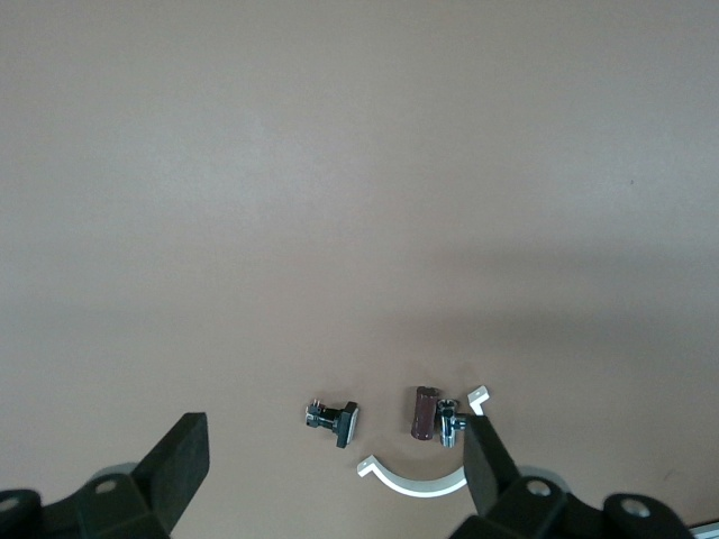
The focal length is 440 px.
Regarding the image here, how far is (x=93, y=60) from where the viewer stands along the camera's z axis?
52.6cm

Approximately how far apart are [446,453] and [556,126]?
433mm

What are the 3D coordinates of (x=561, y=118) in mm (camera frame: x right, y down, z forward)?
(232, -183, 506)

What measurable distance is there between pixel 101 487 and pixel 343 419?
467 mm

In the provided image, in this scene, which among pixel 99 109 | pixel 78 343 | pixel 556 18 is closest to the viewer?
pixel 556 18

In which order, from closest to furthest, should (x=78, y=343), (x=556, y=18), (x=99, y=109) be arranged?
1. (x=556, y=18)
2. (x=99, y=109)
3. (x=78, y=343)

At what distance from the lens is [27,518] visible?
0.310 ft

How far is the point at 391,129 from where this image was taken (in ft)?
1.702

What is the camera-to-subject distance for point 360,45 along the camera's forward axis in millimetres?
506

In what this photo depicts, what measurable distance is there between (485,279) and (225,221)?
0.333 metres

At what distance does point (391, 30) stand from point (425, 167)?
16.2 centimetres

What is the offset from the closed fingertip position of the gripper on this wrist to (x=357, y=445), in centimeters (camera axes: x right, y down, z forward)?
(0.3, 16.7, 41.8)

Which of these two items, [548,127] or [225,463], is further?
[225,463]

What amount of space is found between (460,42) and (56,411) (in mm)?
715

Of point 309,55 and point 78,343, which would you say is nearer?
point 309,55

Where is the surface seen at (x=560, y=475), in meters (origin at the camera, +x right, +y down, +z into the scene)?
(0.261, 0.267, 0.572)

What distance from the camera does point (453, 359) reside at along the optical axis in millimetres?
557

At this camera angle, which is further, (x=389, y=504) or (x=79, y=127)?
(x=389, y=504)

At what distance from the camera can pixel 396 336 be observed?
1.827 feet

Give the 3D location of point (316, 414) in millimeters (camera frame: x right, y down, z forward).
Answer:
(-61, 182, 563)

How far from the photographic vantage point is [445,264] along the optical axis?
1.770 ft

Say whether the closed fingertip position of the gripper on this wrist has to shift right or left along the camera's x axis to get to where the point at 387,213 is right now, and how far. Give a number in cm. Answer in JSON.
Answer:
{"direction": "right", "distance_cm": 4.0}

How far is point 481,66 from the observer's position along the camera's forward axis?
502mm

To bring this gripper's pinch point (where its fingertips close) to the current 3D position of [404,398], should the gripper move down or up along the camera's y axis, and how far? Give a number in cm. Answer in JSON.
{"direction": "down", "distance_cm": 9.9}

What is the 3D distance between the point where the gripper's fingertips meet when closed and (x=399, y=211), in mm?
398

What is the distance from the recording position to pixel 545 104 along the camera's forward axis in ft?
1.656

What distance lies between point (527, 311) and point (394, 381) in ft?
0.622
